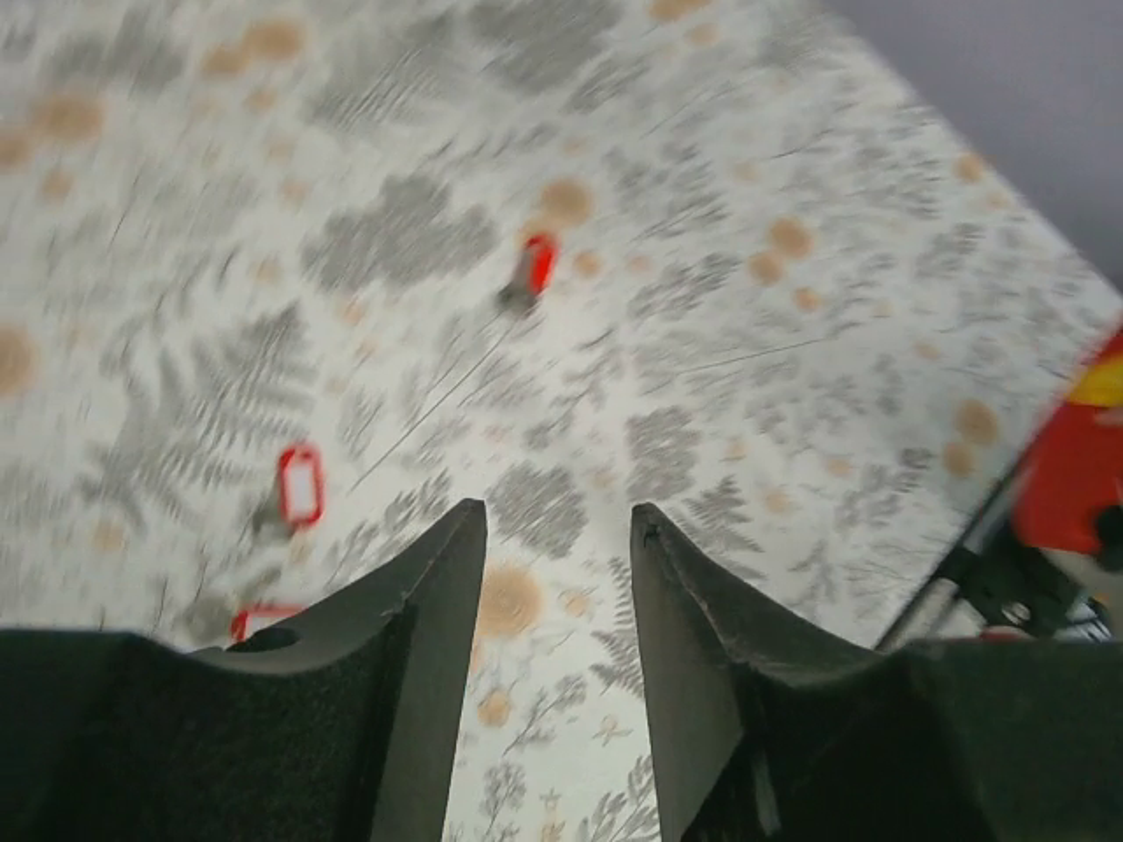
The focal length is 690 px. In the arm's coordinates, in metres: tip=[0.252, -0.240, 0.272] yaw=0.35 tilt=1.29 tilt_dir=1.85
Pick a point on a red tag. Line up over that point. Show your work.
Red tag: pixel (299, 465)
Going straight down, the gripper lands at: (438, 637)
Error right in the picture ~ -0.086 m
Error up in the picture ~ 0.090 m
Picture right, in the arm's axes = (cos(yaw), sin(yaw)) = (cos(0.35), sin(0.35)) = (0.939, 0.343)
Picture up, in the arm's axes = (-sin(yaw), cos(yaw)) = (-0.343, 0.939)
Move = error right * picture right + error up * picture up = -0.086 * (0.939, 0.343) + 0.090 * (-0.343, 0.939) = (-0.112, 0.055) m
Goal = tip + move = (0.252, -0.240) + (-0.112, 0.055) = (0.140, -0.185) m
Distance to move = sqrt((-0.112)**2 + 0.055**2) = 0.125 m
Lined up already (within 0.02 m)? 0.125 >= 0.02, so no
